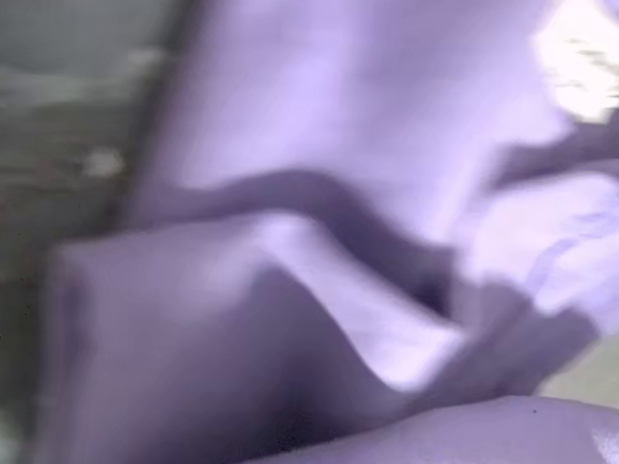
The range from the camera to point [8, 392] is 7.7 centimeters.
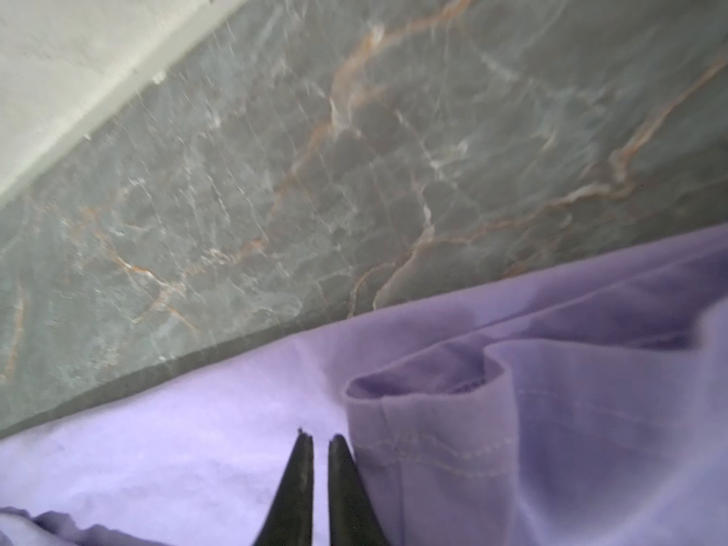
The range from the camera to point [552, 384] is 9.5 centimeters.
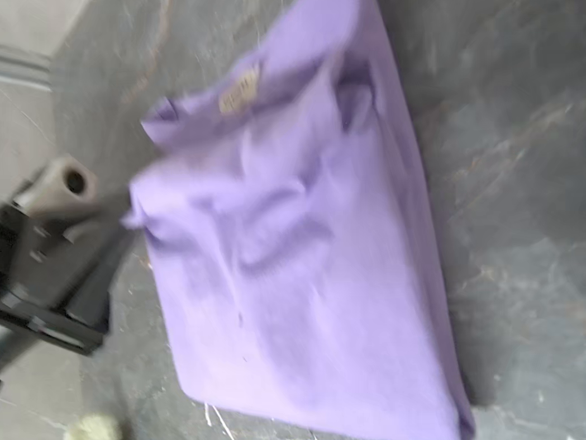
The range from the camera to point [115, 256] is 22.7 centimeters.
